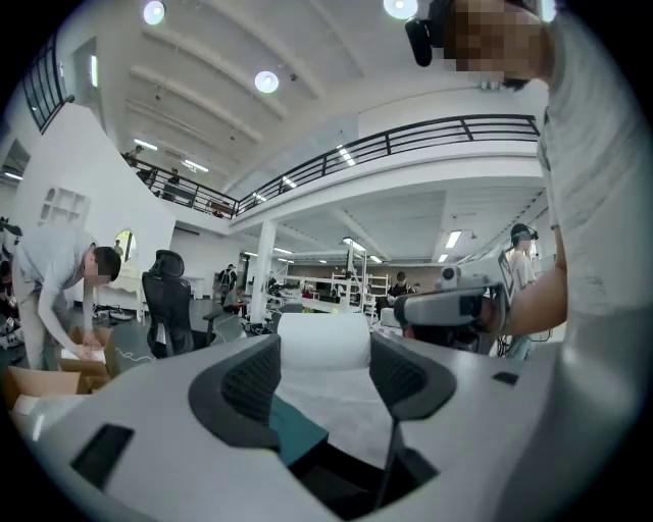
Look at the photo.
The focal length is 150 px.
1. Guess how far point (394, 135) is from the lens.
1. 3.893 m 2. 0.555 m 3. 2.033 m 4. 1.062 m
3.
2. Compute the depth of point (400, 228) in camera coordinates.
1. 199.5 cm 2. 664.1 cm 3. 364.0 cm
3.
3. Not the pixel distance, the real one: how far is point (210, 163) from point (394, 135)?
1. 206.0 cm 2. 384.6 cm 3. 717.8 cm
3.
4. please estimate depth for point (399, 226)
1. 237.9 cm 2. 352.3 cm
2.
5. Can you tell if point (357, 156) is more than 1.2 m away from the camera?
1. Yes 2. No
1.
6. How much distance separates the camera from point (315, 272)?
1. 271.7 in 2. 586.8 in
1.
